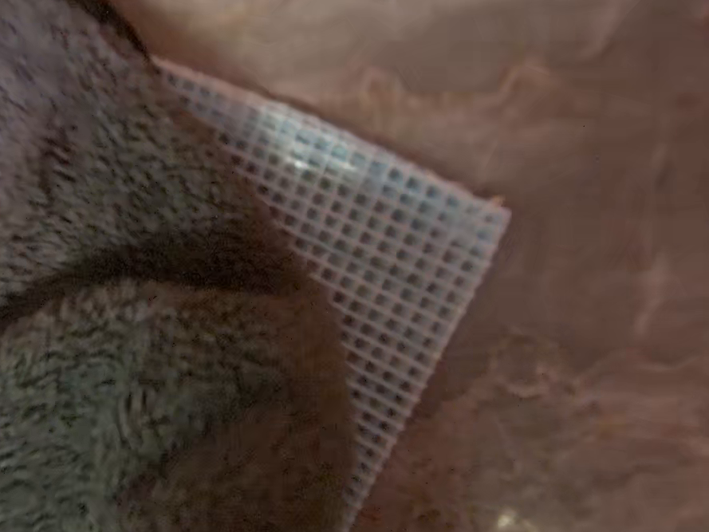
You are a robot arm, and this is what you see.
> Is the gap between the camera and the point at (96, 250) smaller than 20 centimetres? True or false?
true
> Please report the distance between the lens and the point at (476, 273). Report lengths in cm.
The depth is 10.6 centimetres.
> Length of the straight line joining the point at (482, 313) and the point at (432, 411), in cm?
Approximately 1.9 centimetres.
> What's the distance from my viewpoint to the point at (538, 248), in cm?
About 10.6 centimetres.
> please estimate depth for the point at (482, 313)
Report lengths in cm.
It's about 10.6 centimetres away.
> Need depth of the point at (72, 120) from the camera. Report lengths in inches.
3.4 inches, roughly.
